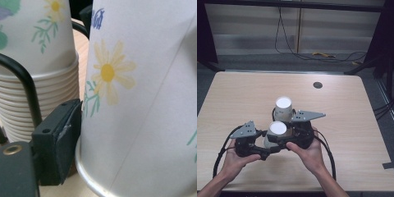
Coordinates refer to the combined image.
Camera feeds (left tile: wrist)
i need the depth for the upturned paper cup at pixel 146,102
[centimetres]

The camera is 4.8 centimetres from the upturned paper cup at pixel 146,102.

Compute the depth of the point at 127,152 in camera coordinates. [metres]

About 0.054 metres.

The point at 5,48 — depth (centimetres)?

I'd say 11.4 centimetres.

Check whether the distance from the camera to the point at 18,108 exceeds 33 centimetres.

No

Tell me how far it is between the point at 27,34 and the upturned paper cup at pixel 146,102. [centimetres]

Roughly 9.2 centimetres in a straight line.

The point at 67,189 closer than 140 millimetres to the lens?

No

